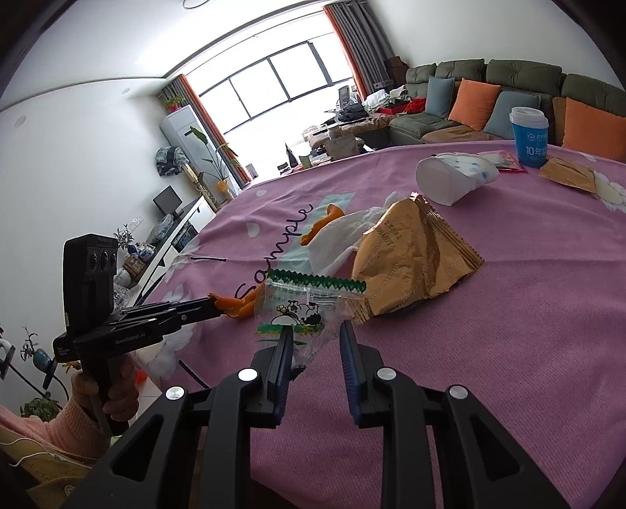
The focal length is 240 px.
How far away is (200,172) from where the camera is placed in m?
2.851

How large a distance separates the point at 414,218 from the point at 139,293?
1.942 meters

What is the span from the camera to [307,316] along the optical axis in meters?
0.116

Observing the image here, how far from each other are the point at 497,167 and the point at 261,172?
158.84 inches

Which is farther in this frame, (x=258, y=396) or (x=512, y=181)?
(x=512, y=181)

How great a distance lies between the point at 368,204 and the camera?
25.4 cm

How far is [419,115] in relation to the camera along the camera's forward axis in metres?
1.603

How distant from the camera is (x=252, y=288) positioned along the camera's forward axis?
230mm

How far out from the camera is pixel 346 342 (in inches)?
3.86

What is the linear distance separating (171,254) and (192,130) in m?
1.834

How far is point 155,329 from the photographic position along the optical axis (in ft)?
0.531

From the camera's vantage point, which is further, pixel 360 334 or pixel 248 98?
pixel 248 98

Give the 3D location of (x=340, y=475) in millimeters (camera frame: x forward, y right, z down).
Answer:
(89, 12, 104)

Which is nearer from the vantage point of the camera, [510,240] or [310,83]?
[510,240]

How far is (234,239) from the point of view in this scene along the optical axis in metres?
0.335

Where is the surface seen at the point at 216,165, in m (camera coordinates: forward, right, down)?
(2.925, -1.392, -1.483)

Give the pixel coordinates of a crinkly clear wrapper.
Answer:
[301, 309]

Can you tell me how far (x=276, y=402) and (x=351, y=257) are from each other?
5.17 inches
